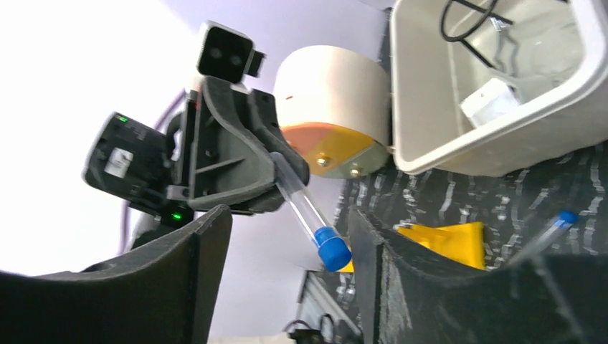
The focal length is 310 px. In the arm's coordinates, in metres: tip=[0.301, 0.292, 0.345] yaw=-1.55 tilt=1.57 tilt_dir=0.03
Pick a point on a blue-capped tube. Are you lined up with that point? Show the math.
Blue-capped tube: pixel (332, 249)
Spot straight below the gripper: (302, 215)
Error right in the image ≈ 0.013 m
Error up in the image ≈ -0.022 m
Image right, in the arm's axes = (cos(yaw), sin(yaw)) = (cos(-1.55), sin(-1.55)) = (0.021, -1.000)
Image up, in the arm's axes = (-sin(yaw), cos(yaw)) = (1.000, 0.021)
Move = error right × image right + error up × image up = 0.013 × (0.021, -1.000) + (-0.022) × (1.000, 0.021) = (-0.022, -0.013) m
Target = tip + move = (0.301, 0.292) + (-0.022, -0.013) = (0.279, 0.279) m
Distance to move = √((-0.022)² + (-0.013)²) = 0.026 m
Lined up (within 0.02 m)? 0.026 ≥ 0.02, so no
